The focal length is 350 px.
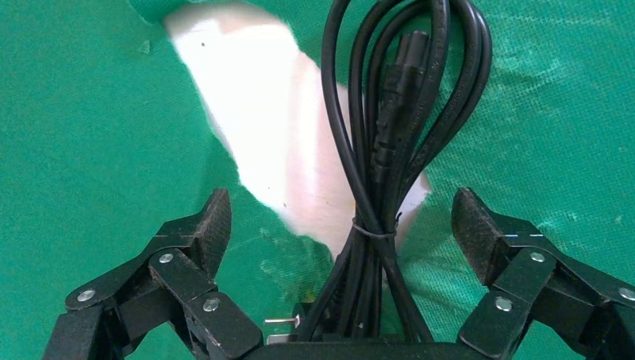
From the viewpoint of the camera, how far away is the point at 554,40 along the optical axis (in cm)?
14.2

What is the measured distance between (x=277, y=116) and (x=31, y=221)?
22.9 centimetres

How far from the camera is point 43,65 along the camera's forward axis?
0.719ft

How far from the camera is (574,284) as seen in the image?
0.099 m

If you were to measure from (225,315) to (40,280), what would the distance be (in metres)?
0.301

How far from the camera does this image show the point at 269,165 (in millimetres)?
196

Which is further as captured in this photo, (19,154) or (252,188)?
(19,154)

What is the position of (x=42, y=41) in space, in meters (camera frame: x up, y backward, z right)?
(0.086, -0.214, -0.170)

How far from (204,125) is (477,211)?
0.150 meters

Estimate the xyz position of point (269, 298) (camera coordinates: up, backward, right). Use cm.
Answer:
(-7.8, -22.8, -3.2)

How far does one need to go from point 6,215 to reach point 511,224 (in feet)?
1.160

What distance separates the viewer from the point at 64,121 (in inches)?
8.99

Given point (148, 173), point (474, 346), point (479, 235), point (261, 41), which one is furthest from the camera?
point (148, 173)

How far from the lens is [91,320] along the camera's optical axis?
0.272 feet

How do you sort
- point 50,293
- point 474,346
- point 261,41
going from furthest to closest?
point 50,293 > point 261,41 > point 474,346

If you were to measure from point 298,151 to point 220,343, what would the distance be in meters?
0.125

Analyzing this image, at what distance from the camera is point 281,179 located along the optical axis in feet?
0.645

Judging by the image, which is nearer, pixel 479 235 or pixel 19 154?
pixel 479 235

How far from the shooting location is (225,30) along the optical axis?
0.179m

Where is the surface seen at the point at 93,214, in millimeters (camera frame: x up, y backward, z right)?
(-25, -248, -161)

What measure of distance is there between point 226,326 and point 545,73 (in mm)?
158

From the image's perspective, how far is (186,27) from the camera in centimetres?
18.4

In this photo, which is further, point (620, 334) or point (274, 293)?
point (274, 293)
